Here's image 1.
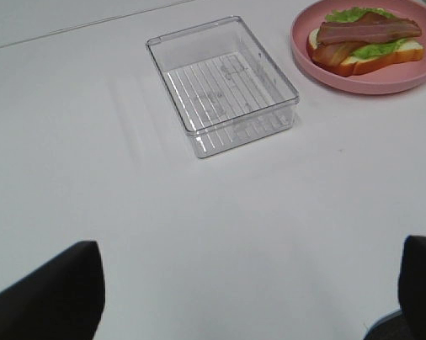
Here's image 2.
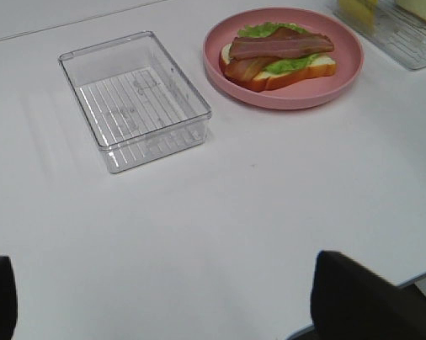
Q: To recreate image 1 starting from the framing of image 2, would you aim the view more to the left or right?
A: Left.
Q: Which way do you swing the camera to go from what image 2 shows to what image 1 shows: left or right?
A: Left.
